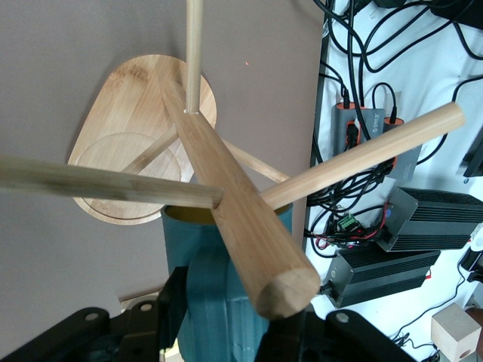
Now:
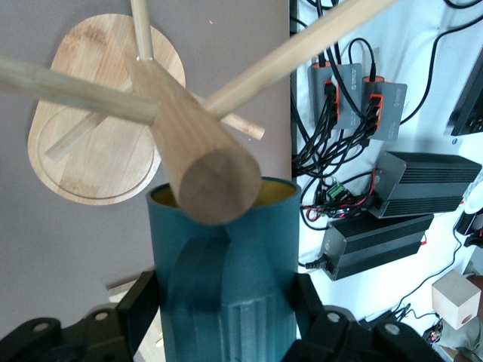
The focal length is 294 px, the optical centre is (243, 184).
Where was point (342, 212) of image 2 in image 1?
[351, 244]
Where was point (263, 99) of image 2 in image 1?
[287, 134]
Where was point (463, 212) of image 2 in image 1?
[469, 248]
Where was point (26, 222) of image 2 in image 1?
[53, 236]
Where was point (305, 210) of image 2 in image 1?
[315, 239]
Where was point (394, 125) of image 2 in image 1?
[410, 166]
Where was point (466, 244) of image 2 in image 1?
[469, 279]
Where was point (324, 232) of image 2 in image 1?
[331, 260]
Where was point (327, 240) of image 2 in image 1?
[333, 267]
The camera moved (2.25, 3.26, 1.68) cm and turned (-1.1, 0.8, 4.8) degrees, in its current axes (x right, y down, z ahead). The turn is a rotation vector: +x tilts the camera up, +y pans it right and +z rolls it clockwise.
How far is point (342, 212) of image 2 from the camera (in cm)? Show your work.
Match in image 1: (351, 244)
Lens distortion: small
With the camera's turn undone = (351, 244) rotated by (1.1, -0.8, -4.8) degrees = (350, 229)
Parallax in y = 229 - 212 = 17 px
Pixels from centre = 229 - 184 = 45 px
Depth = (focal length * move down - pixels from centre * move ahead) / parallax = (294 * 3.26 - 45 * 1.68) / 17 = (958.44 - 75.6) / 17 = 882.84 / 17 = 51.9 cm
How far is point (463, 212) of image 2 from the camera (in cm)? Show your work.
Match in image 1: (469, 248)
Lens distortion: small
With the camera's turn undone = (469, 248) rotated by (1.1, -0.8, -4.8) degrees = (466, 223)
Parallax in y = 223 - 212 = 11 px
Pixels from centre = 223 - 184 = 39 px
Depth = (focal length * move down - pixels from centre * move ahead) / parallax = (294 * 3.26 - 39 * 1.68) / 11 = (958.44 - 65.52) / 11 = 892.92 / 11 = 81.2 cm
